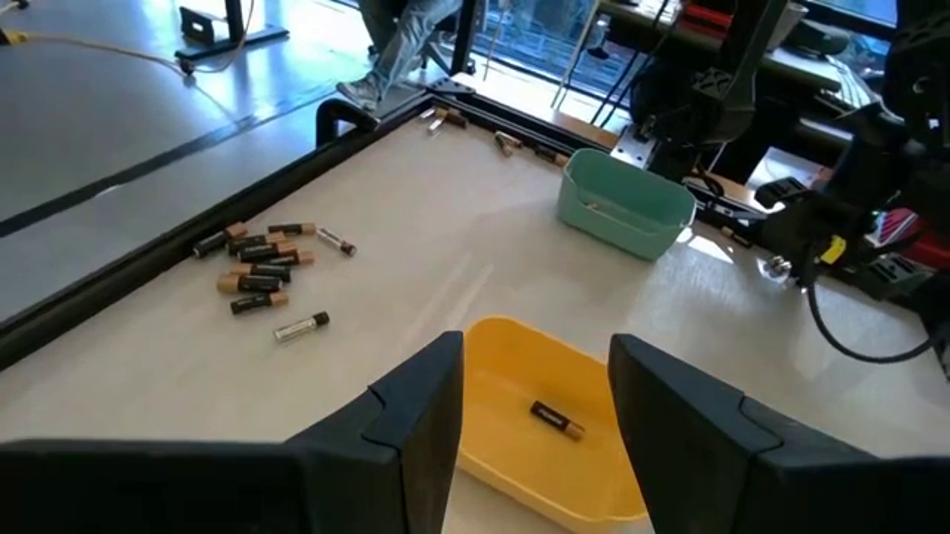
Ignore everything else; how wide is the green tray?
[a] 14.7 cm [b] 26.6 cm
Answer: [a]
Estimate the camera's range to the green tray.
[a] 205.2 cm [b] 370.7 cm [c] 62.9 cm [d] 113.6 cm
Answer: [c]
